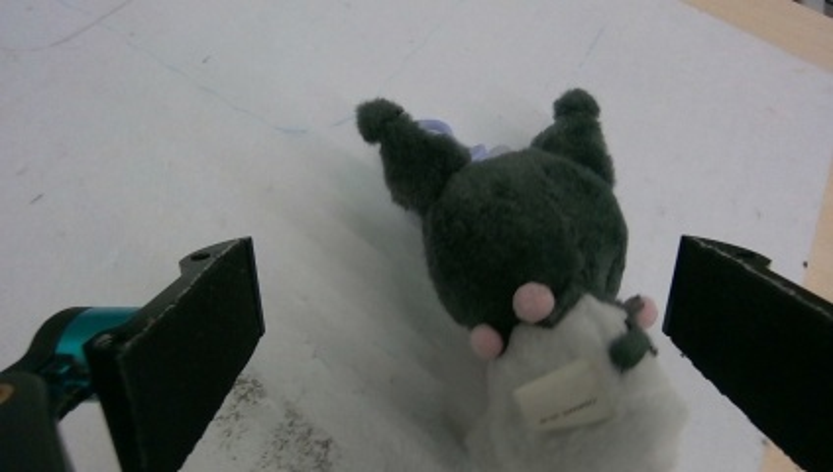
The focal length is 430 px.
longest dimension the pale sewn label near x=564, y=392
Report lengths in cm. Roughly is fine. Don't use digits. two centimetres
